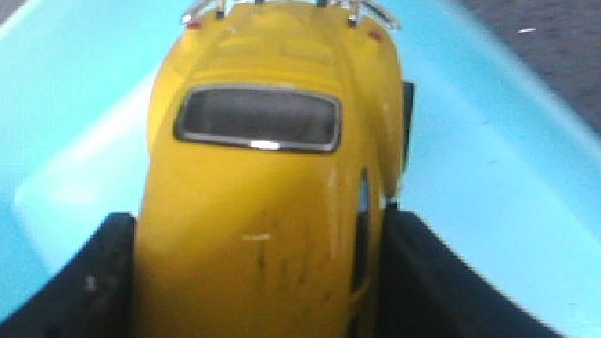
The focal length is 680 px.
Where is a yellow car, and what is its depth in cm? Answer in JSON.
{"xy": [279, 112], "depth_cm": 10.7}
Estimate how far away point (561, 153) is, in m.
0.262
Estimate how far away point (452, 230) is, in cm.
30.3
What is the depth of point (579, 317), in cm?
28.2
